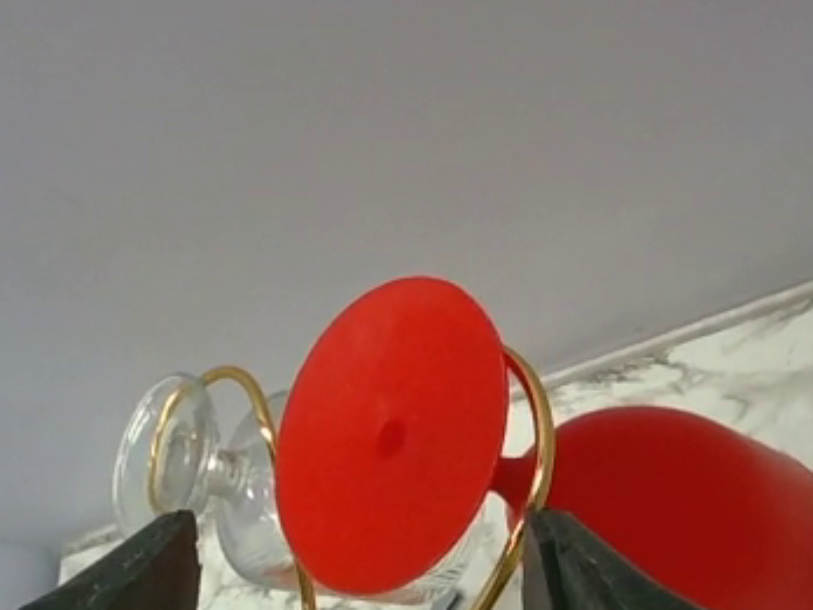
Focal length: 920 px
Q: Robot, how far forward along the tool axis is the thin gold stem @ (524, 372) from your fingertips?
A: 4.9 cm
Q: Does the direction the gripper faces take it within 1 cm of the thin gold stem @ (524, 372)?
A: no
